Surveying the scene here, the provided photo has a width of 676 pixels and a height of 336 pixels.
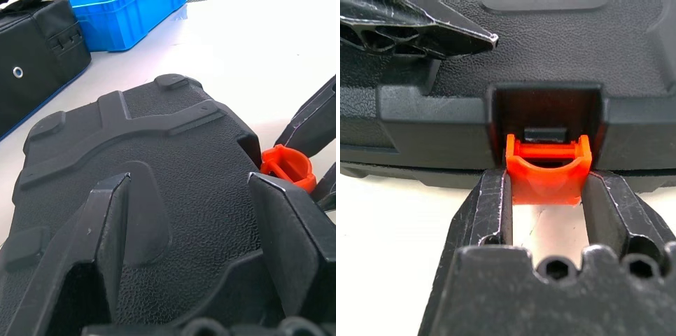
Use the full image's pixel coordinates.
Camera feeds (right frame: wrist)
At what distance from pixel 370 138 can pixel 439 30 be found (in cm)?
4.7

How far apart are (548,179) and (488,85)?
0.037m

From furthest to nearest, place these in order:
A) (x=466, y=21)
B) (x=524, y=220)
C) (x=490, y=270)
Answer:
(x=524, y=220), (x=466, y=21), (x=490, y=270)

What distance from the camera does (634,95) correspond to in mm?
82

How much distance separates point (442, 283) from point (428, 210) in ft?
0.267

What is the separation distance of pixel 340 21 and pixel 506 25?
0.054 meters

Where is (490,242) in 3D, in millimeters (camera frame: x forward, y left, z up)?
(64, 4, -17)

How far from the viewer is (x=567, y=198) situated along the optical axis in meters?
0.106

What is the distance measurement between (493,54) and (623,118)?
5.0 cm

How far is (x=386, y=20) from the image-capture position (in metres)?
0.082

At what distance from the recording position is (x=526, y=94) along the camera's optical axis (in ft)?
0.294

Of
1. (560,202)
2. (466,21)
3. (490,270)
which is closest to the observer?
(490,270)

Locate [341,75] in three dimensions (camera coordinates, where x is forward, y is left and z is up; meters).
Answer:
(0.098, 0.057, 0.032)

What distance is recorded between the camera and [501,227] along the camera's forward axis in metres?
0.065

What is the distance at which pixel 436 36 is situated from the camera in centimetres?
8.6

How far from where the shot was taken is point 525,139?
101mm

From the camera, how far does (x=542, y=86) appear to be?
0.087 metres

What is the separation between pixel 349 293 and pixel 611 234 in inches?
4.46

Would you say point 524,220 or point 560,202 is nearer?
point 560,202

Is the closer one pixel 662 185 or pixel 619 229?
pixel 619 229

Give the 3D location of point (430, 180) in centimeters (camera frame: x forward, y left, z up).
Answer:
(12.6, 3.4, -0.6)

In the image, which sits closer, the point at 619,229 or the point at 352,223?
the point at 619,229

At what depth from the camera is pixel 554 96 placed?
0.089m
